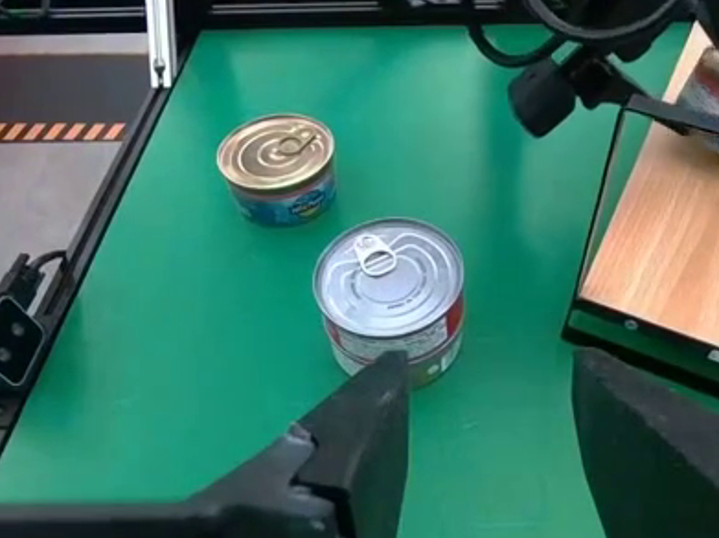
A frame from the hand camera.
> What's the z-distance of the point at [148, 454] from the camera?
Around 0.358 meters.
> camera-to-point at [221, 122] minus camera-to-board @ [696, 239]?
Around 0.220 meters.
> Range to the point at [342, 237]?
Around 0.363 meters.
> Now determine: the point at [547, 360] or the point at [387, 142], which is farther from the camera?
The point at [387, 142].
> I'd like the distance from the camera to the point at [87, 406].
Around 0.385 meters.
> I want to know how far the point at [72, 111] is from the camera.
Around 2.419 meters.
